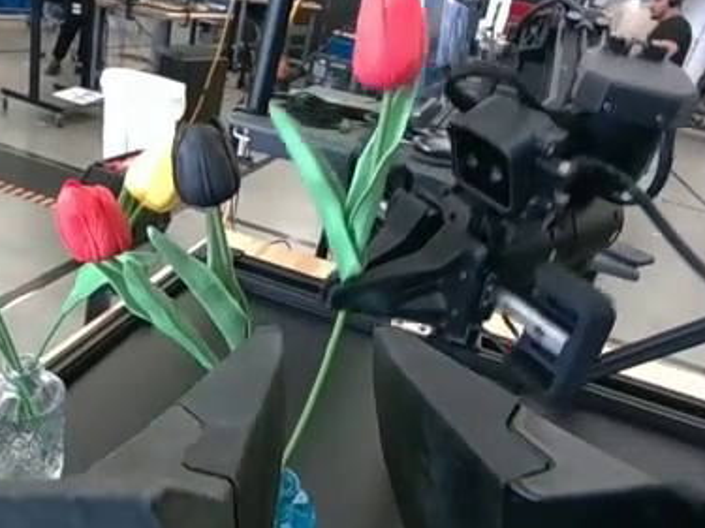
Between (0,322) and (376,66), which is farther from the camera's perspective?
(0,322)

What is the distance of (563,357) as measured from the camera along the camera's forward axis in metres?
0.303

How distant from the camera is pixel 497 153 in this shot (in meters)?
0.317

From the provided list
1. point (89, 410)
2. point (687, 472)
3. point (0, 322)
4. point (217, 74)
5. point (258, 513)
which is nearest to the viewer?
point (258, 513)

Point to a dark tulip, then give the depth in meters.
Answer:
[207,166], 0.303 meters

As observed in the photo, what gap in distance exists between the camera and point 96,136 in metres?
3.861

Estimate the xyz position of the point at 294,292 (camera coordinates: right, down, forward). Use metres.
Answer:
(-0.082, 0.038, 0.835)

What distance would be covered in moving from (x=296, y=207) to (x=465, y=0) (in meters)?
2.367

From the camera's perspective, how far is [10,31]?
5.416 meters

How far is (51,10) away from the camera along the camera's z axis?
4.182 m

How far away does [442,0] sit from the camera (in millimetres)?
1133

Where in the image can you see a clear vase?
[21, 425]

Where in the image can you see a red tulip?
(390, 29)

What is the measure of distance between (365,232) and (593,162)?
13.7cm

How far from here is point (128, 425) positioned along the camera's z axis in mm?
546

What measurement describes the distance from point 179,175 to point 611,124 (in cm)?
22.9

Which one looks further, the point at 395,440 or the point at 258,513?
the point at 395,440

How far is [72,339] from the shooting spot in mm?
626

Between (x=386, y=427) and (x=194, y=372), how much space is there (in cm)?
58.2

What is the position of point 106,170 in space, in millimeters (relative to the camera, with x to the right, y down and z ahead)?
(-999, -381, 2357)
